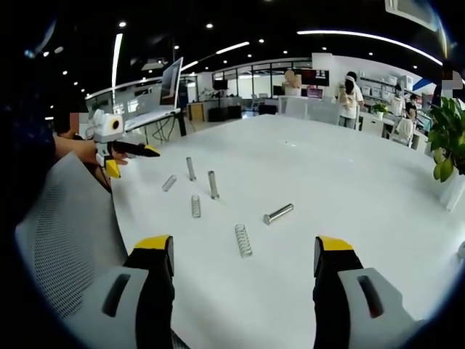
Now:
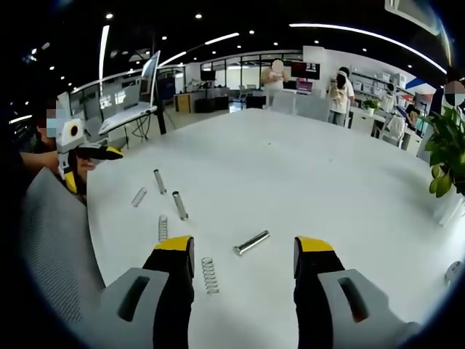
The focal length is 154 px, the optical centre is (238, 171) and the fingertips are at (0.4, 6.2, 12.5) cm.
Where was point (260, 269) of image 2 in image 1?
[288, 234]
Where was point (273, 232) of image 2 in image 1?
[296, 206]
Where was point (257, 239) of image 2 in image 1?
[283, 209]
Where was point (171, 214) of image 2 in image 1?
[202, 195]
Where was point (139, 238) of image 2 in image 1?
[172, 214]
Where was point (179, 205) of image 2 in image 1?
[213, 185]
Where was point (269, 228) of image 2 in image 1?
[292, 202]
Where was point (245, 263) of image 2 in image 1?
[273, 230]
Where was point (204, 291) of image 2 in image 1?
[238, 254]
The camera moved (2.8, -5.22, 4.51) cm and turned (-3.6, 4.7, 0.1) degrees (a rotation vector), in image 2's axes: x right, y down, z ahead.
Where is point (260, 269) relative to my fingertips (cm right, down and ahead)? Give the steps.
Match in image 1: (288, 234)
Lens distortion: too large to triangulate
Depth by eye ≈ 17.9 cm
Right of the camera ≈ 3.0 cm
Down from the camera ≈ 13.5 cm
Offset = (right, down, depth) - fingertips = (3.0, 13.5, 17.9) - (0.4, 6.2, 12.5) = (2.6, 7.3, 5.4) cm
Would closing now pinch that exact spot? no
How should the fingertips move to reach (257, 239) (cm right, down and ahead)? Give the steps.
Match in image 1: (283, 209)
Lens distortion: small
With the camera's turn undone = (283, 209) rotated by (3.6, -4.7, -0.1) degrees = (269, 198)
Parallax in y = 198 - 239 = -41 px
Pixels from centre = 198 - 171 = 27 px
Depth = (focal length · move down - pixels from centre · move ahead) / parallax = (154 · (-5.22) - 27 · 4.51) / (-41) = (-803.88 - 121.77) / (-41) = -925.65 / (-41) = 22.6 cm
Right of the camera ≈ 3.0 cm
Down from the camera ≈ 10.8 cm
Offset = (right, down, depth) - fingertips = (3.0, 10.8, 22.6) - (0.4, 6.2, 12.5) = (2.6, 4.6, 10.1) cm
Would closing now pinch that exact spot? no
